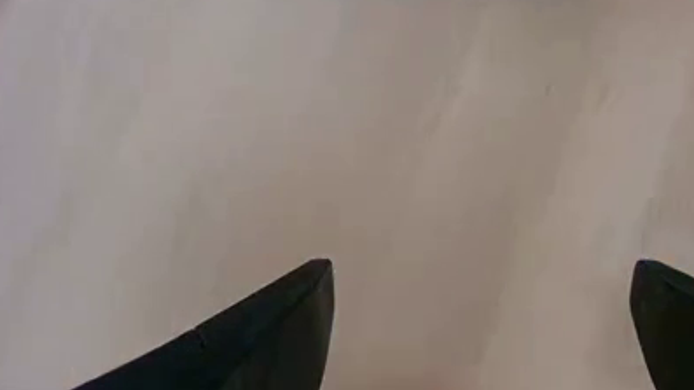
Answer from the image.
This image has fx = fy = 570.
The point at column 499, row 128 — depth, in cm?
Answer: 21.1 cm
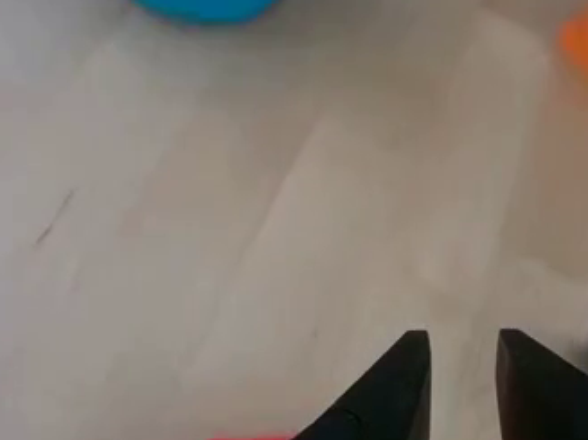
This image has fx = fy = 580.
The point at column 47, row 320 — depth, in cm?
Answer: 21.2 cm
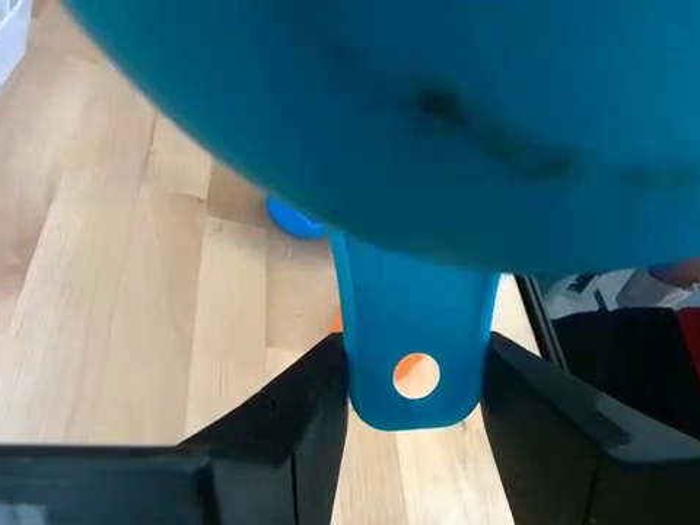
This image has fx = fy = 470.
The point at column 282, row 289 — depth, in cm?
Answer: 35.1 cm
